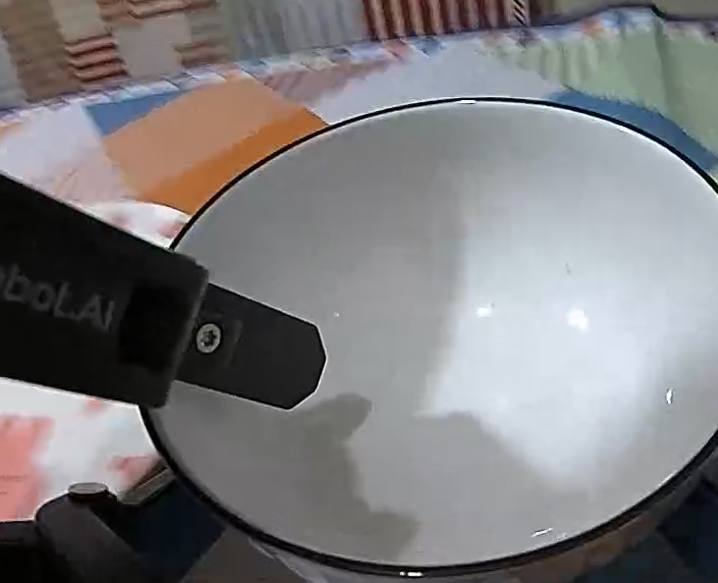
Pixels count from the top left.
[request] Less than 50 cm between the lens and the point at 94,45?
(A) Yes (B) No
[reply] (B)
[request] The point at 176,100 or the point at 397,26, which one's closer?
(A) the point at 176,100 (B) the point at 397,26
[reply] (A)
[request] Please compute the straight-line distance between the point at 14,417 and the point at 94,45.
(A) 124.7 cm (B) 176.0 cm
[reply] (A)
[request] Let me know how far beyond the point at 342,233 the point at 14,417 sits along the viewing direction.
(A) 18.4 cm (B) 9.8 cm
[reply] (B)
